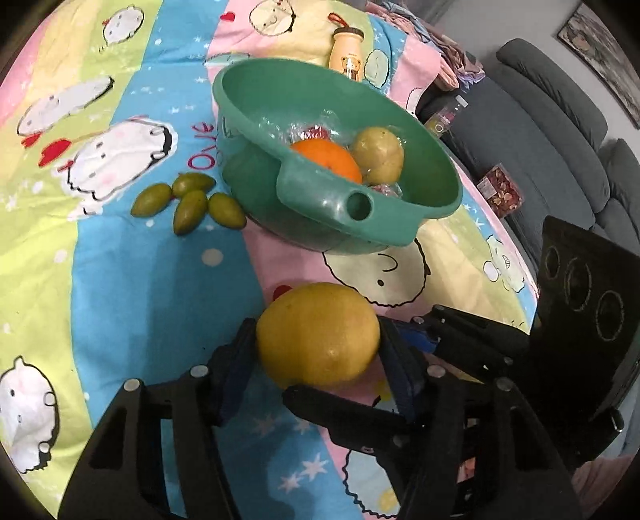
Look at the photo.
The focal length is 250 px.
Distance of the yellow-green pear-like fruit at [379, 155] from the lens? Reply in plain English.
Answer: 20.9 centimeters from the camera.
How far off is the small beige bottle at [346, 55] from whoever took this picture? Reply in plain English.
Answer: Around 34.6 centimeters.
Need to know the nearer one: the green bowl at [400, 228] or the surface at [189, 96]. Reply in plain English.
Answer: The green bowl at [400, 228] is in front.
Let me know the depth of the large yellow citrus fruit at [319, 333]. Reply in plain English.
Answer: That's 9.3 centimeters.
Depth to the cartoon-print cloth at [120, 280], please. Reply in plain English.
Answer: The camera is 10.4 centimeters from the cartoon-print cloth at [120, 280].
